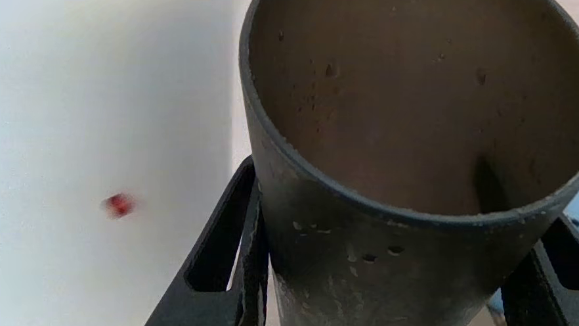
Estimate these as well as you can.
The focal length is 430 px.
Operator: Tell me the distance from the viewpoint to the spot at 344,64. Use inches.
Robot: About 5 in.
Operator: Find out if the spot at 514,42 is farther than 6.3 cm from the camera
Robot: Yes.
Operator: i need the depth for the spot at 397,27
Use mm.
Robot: About 115 mm.
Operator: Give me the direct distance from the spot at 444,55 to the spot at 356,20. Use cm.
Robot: About 3 cm.
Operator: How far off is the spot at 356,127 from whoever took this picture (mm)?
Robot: About 136 mm.
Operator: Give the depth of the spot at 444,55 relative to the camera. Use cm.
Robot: About 12 cm.
